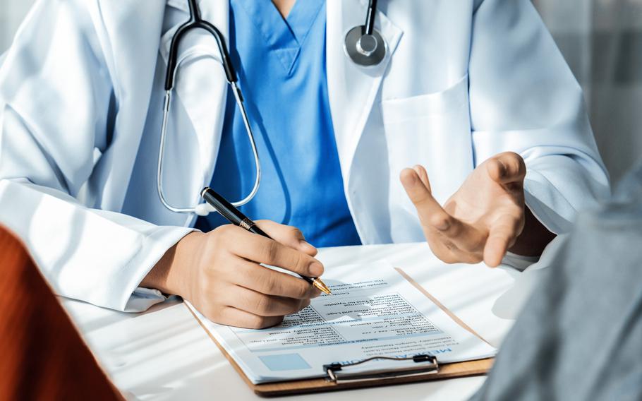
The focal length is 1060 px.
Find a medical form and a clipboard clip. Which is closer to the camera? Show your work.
Medical form: at (350, 328), depth: about 88.9 cm
Clipboard clip: at (381, 373), depth: about 80.5 cm
Compare the depths: 80.5 < 88.9
Closer to the camera: clipboard clip
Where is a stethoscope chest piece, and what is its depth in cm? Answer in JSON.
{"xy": [365, 46], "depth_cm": 122.9}
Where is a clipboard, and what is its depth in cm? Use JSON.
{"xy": [370, 378], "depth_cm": 80.1}
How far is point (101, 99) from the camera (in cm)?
118.3
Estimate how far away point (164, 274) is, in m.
0.983
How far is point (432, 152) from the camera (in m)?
1.255
